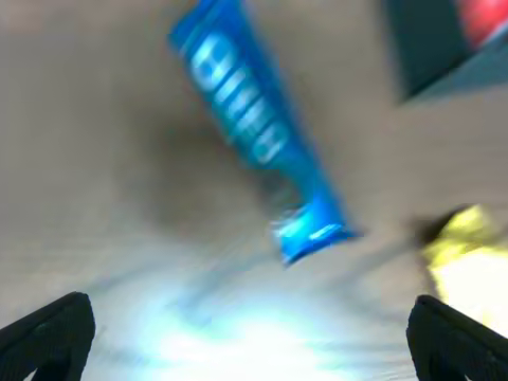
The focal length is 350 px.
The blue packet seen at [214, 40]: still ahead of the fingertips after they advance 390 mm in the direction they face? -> No.
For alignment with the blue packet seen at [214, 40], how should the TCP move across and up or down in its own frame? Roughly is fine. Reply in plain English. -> To line the gripper up with the blue packet seen at [214, 40] in its own frame, it should move 2 cm left and 6 cm up.
